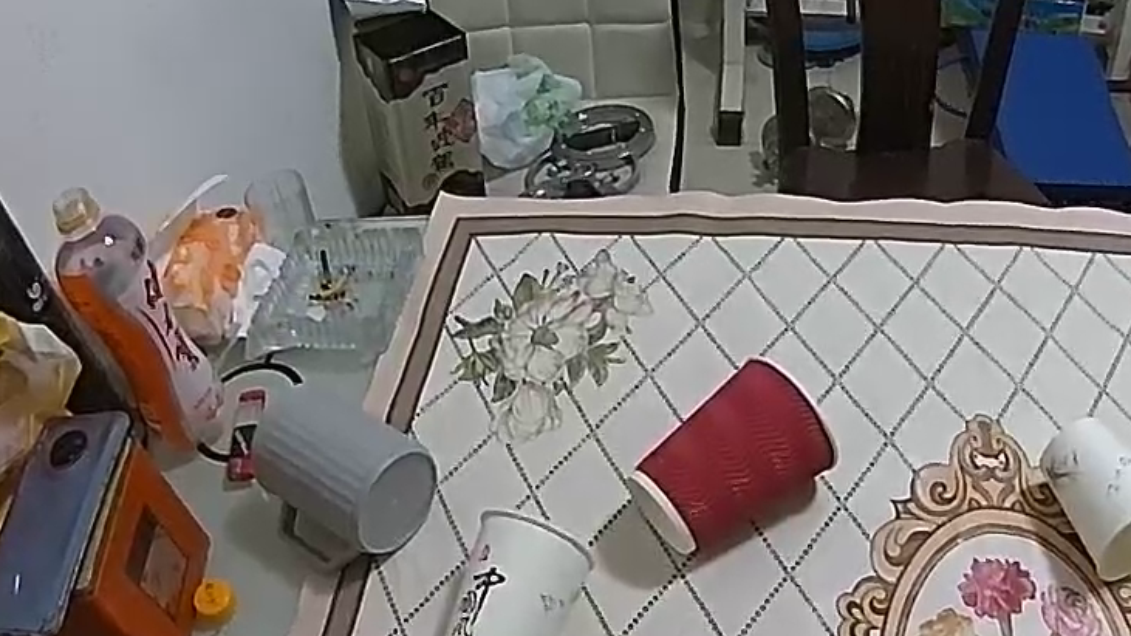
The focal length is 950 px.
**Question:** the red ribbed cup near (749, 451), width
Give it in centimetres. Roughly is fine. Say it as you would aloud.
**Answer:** Eight centimetres

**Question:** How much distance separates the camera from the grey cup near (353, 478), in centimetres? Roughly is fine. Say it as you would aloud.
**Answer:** Fifty-six centimetres

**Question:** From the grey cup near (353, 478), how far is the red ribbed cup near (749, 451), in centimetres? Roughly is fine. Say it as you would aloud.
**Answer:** Twenty-four centimetres

